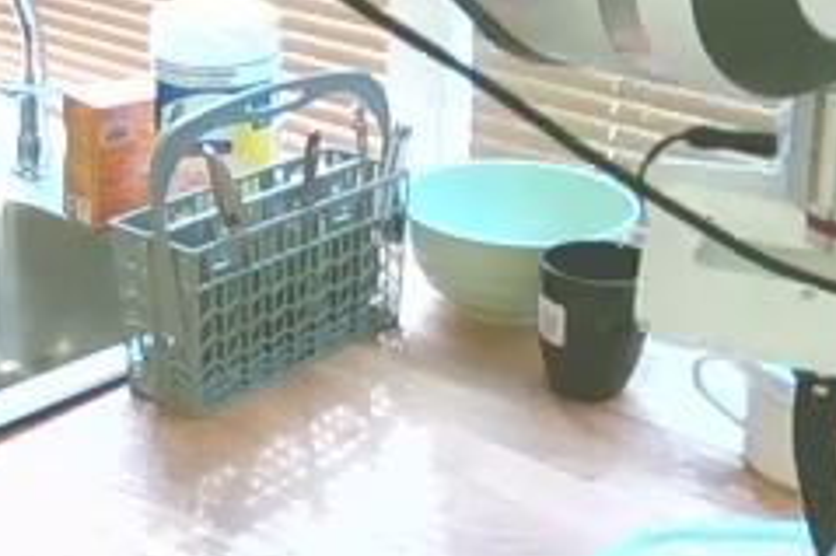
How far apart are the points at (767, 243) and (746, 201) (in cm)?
2.0
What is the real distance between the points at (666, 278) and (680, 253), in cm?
1.3
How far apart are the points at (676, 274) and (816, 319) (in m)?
0.06
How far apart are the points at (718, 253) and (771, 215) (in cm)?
3.0
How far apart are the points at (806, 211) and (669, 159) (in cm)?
6.7
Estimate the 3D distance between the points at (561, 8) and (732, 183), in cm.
12.5
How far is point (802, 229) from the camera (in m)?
0.55
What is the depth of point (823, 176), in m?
0.51
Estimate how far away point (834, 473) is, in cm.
59.1
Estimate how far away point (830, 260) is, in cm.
55.1
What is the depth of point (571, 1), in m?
0.48
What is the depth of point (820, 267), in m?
0.56
